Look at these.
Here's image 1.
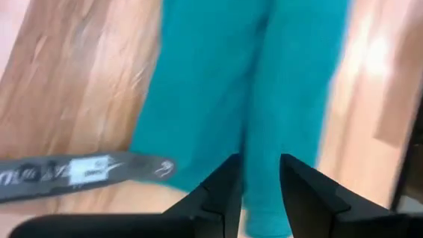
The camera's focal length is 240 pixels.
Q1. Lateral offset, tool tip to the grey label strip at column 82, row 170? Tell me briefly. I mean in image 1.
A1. Estimate: 8.6 centimeters left.

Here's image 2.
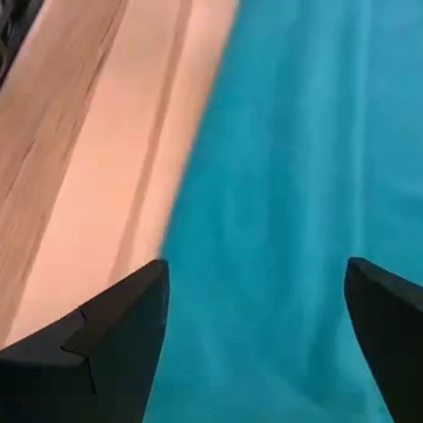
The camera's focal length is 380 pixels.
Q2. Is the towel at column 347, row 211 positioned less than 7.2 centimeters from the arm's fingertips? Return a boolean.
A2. False

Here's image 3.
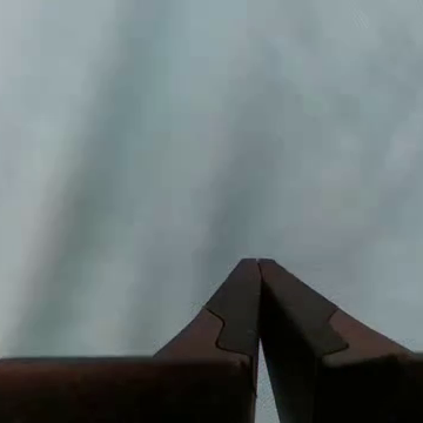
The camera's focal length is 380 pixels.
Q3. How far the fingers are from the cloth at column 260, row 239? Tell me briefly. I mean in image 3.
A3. 2.2 centimeters from the fingertips.

